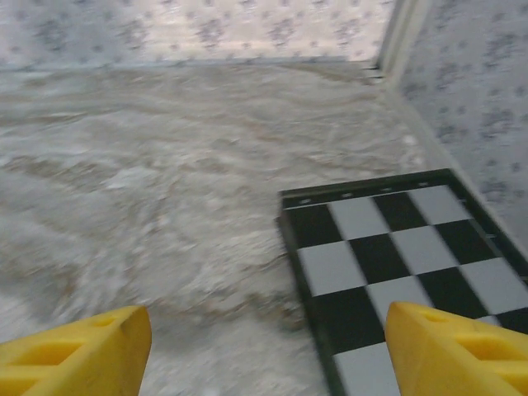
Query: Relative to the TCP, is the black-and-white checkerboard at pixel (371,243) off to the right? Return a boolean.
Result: True
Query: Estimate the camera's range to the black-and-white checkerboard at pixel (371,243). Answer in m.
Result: 0.259m.
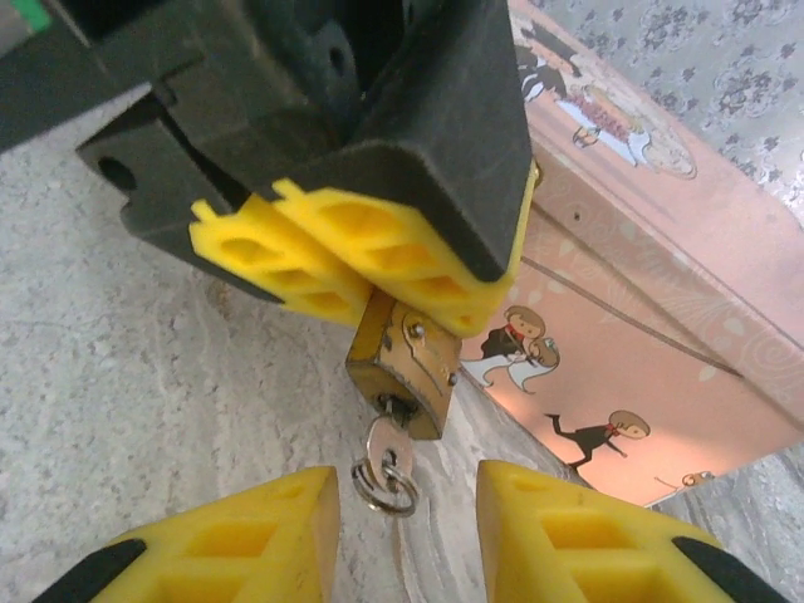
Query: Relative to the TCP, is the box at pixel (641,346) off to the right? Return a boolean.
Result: True
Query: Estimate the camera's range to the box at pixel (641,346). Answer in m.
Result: 0.150m.
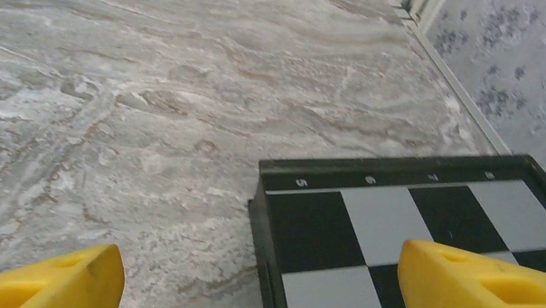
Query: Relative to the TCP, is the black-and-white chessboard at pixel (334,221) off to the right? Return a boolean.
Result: True
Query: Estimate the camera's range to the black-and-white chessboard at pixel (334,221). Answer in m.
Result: 0.172m.
